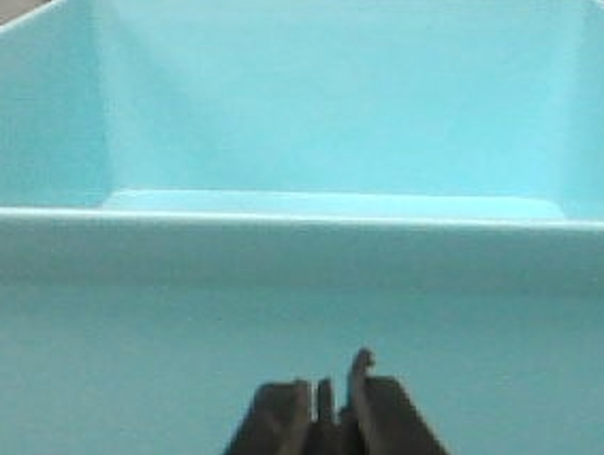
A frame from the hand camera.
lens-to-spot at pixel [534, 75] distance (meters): 0.49
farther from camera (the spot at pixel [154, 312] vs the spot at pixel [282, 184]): spot at pixel [282, 184]
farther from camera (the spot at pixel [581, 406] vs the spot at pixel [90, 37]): spot at pixel [90, 37]
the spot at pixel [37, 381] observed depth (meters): 0.21
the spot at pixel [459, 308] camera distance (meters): 0.20
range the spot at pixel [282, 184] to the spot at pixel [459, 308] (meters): 0.32
